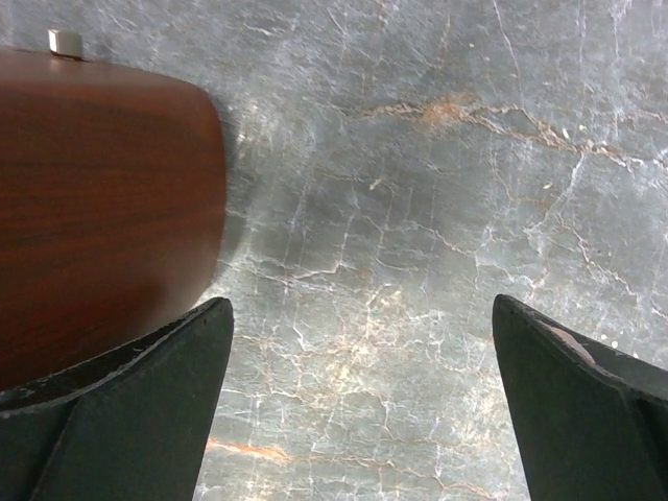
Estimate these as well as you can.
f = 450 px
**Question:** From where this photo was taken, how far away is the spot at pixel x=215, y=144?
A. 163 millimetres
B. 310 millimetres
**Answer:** A. 163 millimetres

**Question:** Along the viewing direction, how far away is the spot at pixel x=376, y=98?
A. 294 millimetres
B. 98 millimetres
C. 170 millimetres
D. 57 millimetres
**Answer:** C. 170 millimetres

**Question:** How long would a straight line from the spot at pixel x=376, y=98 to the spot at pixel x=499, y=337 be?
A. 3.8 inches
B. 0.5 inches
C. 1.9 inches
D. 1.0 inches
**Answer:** A. 3.8 inches

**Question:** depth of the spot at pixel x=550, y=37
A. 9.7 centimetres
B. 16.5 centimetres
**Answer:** B. 16.5 centimetres

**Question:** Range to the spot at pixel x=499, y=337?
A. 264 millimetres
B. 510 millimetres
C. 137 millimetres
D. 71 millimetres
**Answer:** C. 137 millimetres

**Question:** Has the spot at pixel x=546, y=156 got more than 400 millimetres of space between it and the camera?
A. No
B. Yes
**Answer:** A. No

